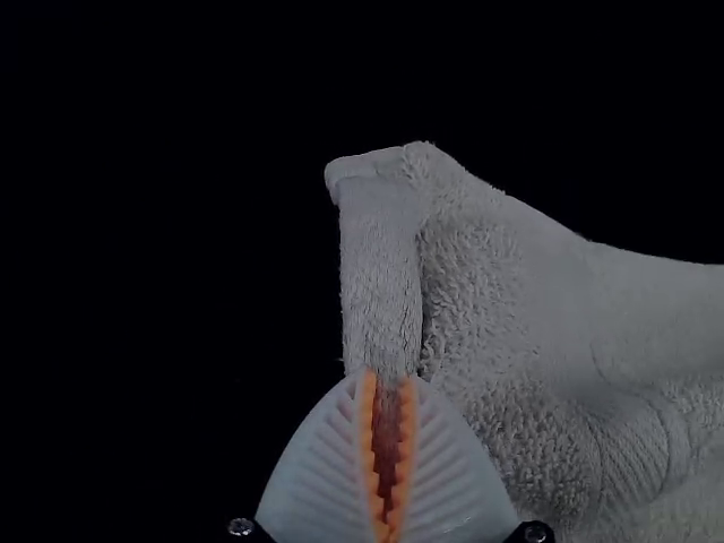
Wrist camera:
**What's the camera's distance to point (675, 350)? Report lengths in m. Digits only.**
0.156

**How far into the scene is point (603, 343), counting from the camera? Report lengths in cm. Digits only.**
15.7

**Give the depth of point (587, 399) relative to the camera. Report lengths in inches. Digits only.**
6.0

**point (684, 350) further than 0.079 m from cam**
Yes.

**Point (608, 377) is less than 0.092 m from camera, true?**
No.

